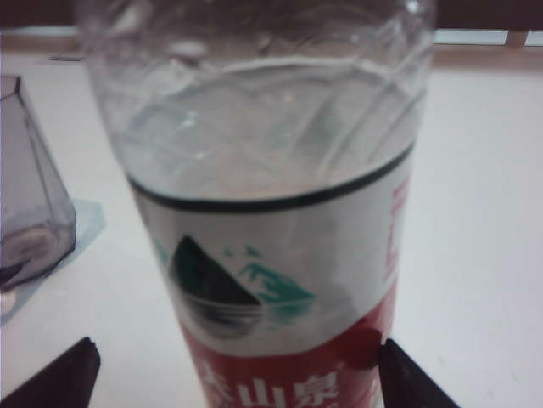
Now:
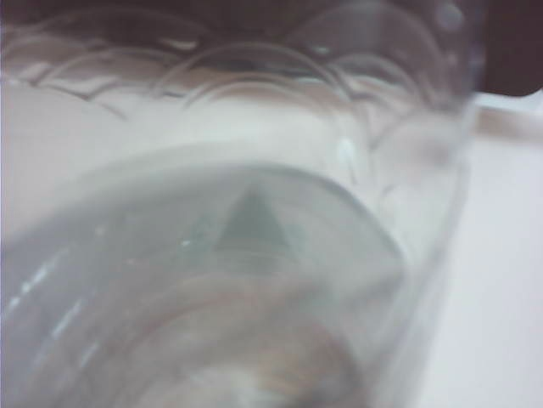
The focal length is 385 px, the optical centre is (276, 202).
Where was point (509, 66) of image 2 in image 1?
out of view
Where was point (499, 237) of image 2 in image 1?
out of view
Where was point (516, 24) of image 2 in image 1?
out of view
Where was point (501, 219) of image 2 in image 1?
out of view
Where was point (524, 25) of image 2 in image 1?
out of view
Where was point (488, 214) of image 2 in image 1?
out of view
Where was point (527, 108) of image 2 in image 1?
out of view
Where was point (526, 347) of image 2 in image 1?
out of view
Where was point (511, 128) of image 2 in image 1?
out of view
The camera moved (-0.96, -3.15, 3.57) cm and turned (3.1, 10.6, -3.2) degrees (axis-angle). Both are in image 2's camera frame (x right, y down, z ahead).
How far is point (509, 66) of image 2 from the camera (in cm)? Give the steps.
In image 1: out of view, so can't triangulate
Depth by eye ≈ 46.0 cm
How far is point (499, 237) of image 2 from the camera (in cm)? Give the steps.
In image 1: out of view, so can't triangulate
Depth by eye ≈ 28.7 cm
